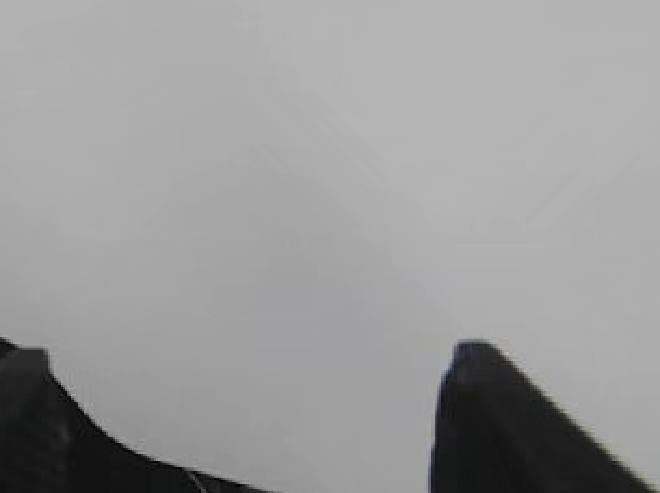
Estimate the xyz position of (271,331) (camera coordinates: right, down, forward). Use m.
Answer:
(-0.019, 0.028, 0.353)

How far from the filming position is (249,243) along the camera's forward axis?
35.3 cm

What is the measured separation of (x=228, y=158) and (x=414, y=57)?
0.072 metres

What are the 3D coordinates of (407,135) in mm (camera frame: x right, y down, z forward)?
(26, -37, 356)

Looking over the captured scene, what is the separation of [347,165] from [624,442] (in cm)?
12.6

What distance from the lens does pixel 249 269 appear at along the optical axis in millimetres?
353

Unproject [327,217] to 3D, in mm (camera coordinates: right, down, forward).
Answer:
(-1, -10, 354)

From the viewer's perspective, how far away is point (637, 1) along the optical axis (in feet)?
1.184

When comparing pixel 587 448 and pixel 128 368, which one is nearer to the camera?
pixel 587 448

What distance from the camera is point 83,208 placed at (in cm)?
35.0

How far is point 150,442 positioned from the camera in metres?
0.350

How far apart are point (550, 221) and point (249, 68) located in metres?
0.112

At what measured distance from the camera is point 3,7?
1.147ft

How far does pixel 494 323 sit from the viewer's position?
0.356 metres

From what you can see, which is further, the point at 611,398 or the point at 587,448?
the point at 611,398

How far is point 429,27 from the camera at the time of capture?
0.357 metres

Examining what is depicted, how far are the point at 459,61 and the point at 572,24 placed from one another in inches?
1.57

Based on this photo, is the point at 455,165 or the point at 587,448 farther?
the point at 455,165

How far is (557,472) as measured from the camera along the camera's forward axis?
0.092 metres

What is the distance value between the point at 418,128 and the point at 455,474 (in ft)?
0.829

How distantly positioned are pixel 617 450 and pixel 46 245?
0.648 feet
